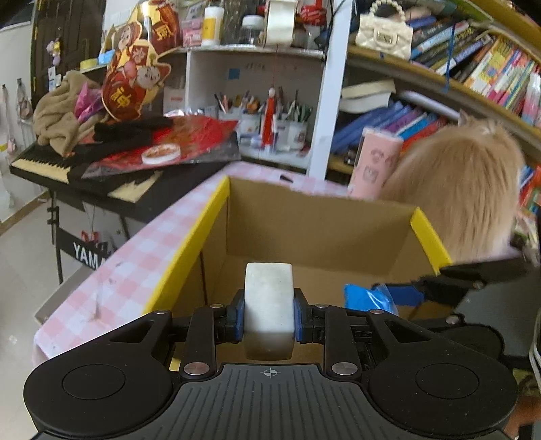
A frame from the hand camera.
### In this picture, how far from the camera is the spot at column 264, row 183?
27 centimeters

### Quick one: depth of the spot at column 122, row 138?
52 centimeters

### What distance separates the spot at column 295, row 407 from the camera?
5 centimeters

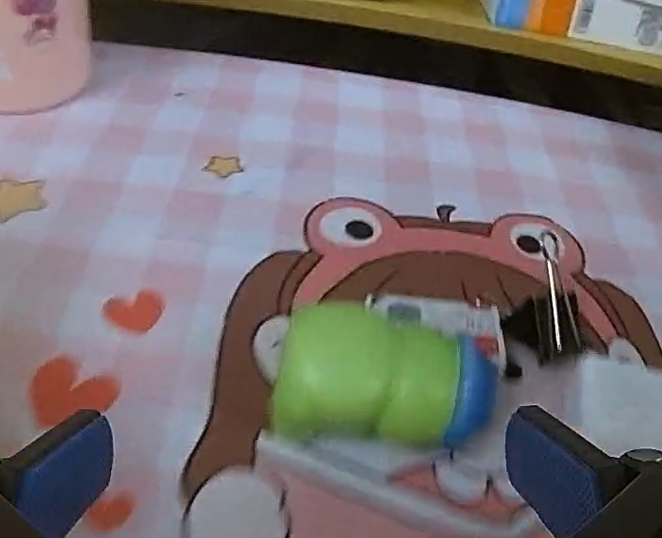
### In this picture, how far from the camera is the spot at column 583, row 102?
48 centimeters

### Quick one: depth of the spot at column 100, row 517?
21 centimeters

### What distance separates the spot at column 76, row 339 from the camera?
26 centimeters

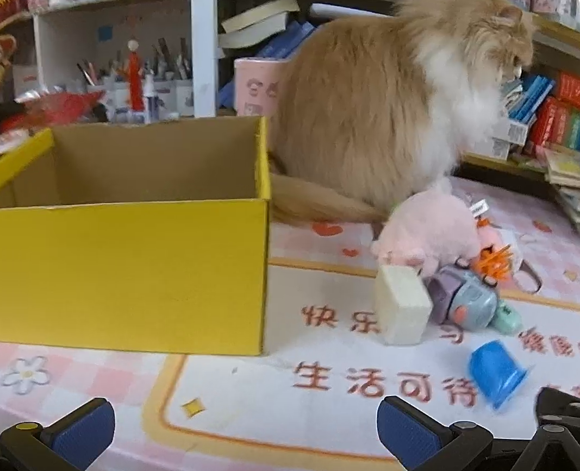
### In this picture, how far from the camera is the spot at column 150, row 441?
20 centimeters

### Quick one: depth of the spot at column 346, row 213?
46 centimeters

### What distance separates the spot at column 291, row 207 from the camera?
45 centimeters

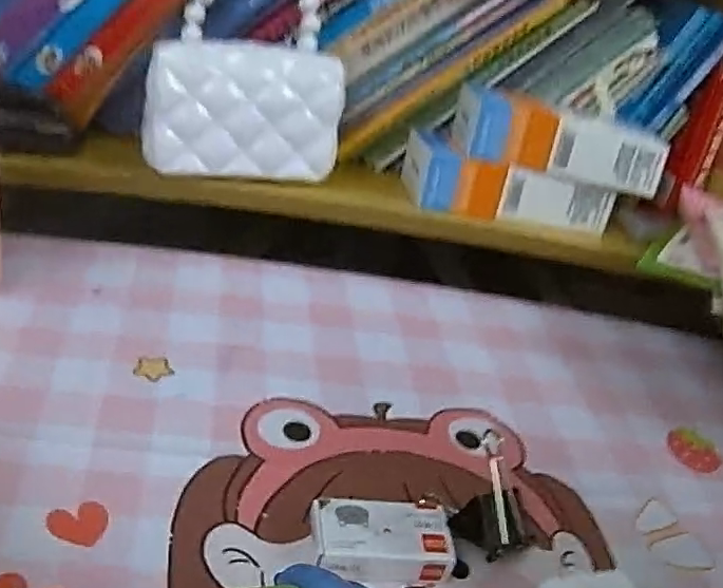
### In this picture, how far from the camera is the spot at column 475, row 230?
53 centimeters

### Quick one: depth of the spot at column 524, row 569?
32 centimeters

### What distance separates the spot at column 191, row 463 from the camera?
33 centimeters

